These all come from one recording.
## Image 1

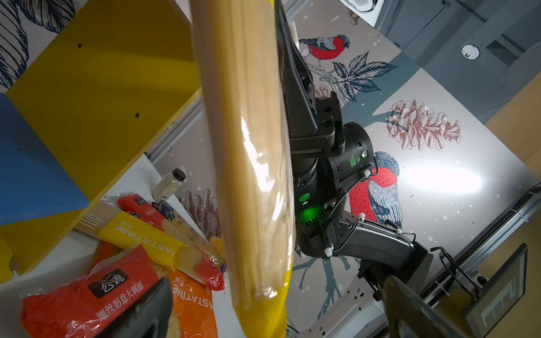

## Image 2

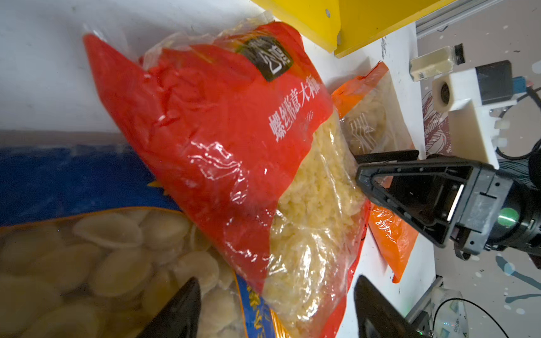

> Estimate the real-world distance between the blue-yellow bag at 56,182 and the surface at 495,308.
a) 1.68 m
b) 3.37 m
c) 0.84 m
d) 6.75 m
c)
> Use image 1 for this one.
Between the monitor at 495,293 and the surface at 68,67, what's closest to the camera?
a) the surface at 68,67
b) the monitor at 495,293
a)
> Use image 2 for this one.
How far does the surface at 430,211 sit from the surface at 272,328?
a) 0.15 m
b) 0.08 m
a)
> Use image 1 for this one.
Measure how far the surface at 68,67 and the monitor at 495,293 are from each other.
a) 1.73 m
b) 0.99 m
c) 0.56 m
b)
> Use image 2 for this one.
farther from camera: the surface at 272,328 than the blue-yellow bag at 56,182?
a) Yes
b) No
a)
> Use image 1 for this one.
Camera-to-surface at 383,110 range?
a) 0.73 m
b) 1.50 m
a)
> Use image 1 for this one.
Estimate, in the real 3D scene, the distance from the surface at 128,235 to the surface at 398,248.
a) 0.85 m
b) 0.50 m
b)
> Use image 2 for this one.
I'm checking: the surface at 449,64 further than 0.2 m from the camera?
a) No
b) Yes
b)
